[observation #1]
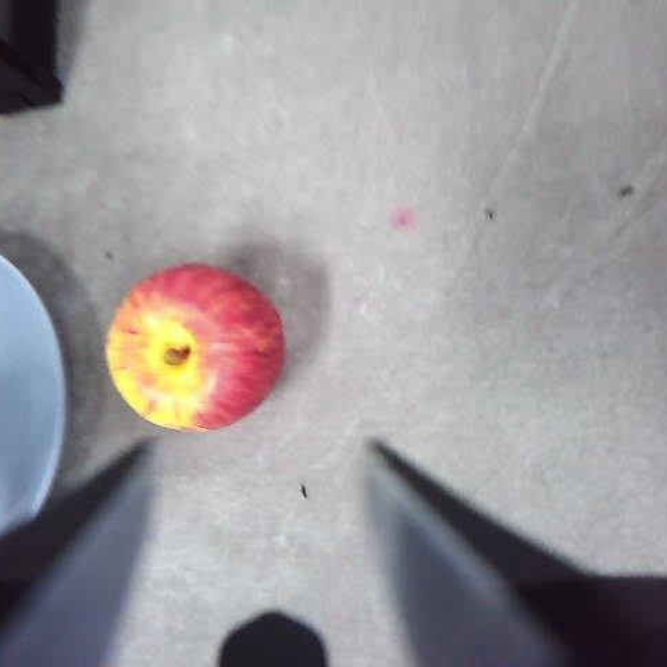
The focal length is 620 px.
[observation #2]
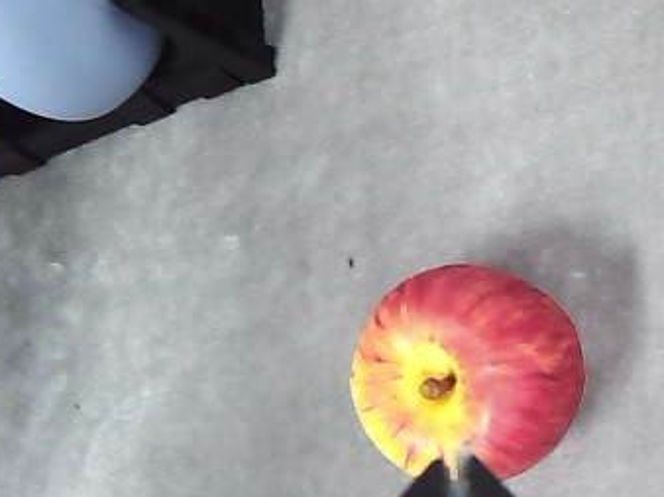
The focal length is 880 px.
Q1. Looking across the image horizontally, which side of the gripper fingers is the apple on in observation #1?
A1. left

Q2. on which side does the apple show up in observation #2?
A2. right

